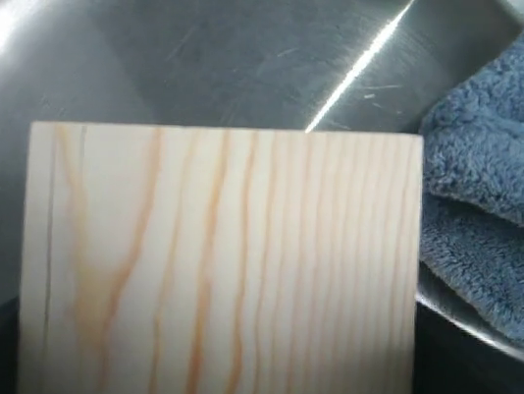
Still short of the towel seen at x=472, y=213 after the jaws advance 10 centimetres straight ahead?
No.
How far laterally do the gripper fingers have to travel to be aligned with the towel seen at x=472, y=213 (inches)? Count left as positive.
-3.3
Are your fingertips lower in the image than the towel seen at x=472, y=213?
Yes.
